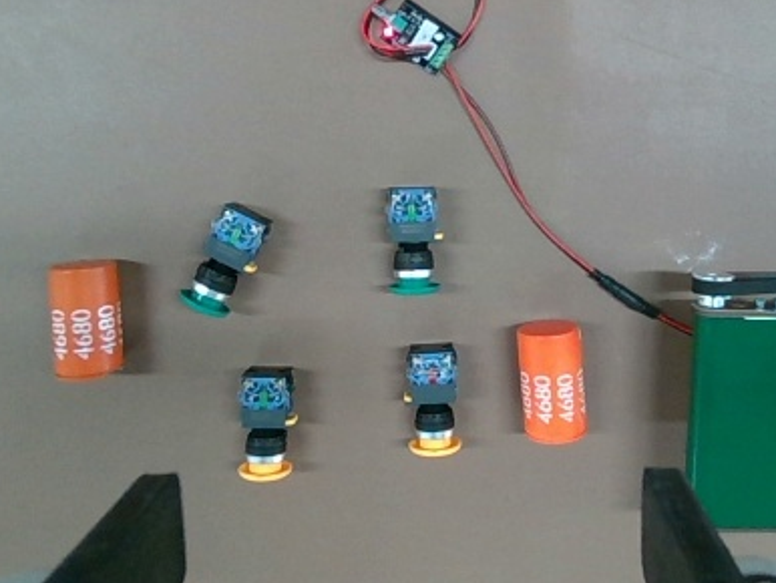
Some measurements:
Centering the tool tip on the orange cylinder at (x=551, y=374) calls for a sideways translation of 70 mm right.
The orange cylinder at (x=551, y=374) lies ahead of the gripper tips, along the gripper axis, by 381 mm.
